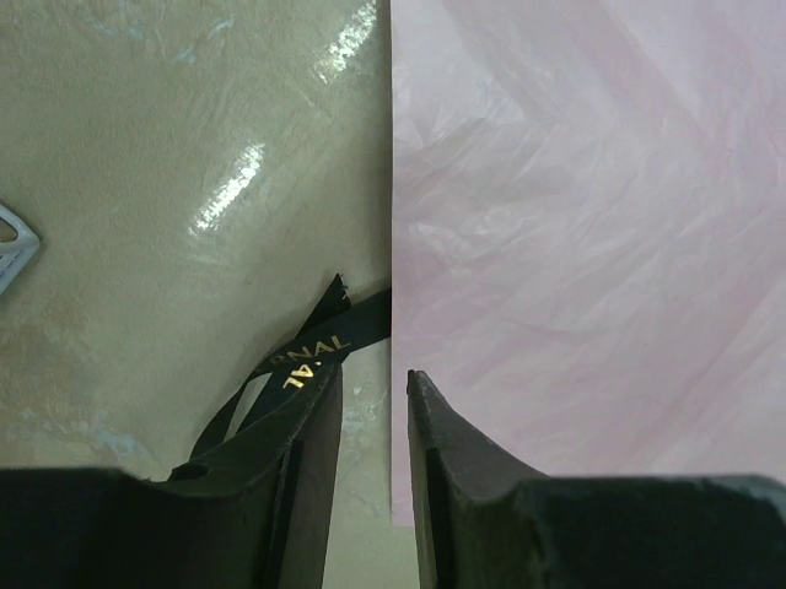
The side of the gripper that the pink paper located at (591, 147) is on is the right.
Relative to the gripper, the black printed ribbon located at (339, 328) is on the left.
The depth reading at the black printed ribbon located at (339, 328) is 206 mm.
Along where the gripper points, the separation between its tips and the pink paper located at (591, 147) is 88 mm.
